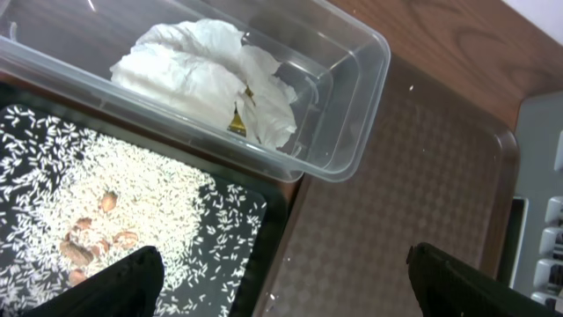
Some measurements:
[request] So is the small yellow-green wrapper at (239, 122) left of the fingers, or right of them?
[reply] That's left.
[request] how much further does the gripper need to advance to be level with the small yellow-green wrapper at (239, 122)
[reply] About 16.6 centimeters along the axis.
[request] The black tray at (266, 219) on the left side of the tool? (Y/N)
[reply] Y
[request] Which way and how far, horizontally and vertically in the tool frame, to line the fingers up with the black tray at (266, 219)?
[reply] Shift 1.7 centimeters left and 11.6 centimeters down.
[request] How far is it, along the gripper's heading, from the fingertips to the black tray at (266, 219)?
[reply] About 17.0 centimeters, forward only.
